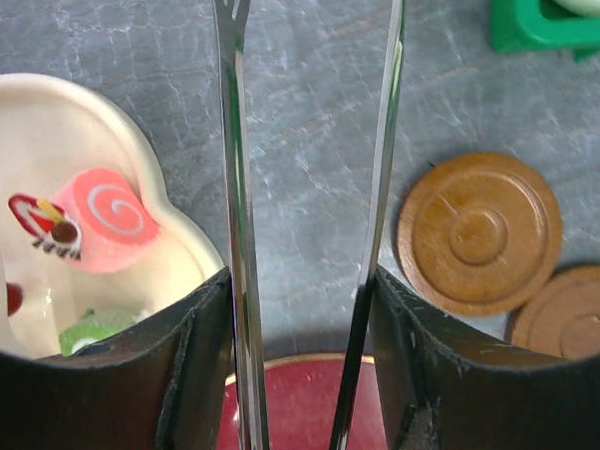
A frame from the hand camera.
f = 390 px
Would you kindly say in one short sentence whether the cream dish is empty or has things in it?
The cream dish has a few things in it.

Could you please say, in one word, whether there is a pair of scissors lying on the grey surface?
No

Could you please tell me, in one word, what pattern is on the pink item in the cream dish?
Swirl

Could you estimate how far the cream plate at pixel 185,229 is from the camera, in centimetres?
25.4 cm

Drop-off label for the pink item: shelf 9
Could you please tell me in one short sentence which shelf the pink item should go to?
The pink item should go to shelf 9.

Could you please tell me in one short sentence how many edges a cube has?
A cube has twelve edges.

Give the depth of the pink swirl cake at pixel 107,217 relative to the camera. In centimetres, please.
22.5 cm

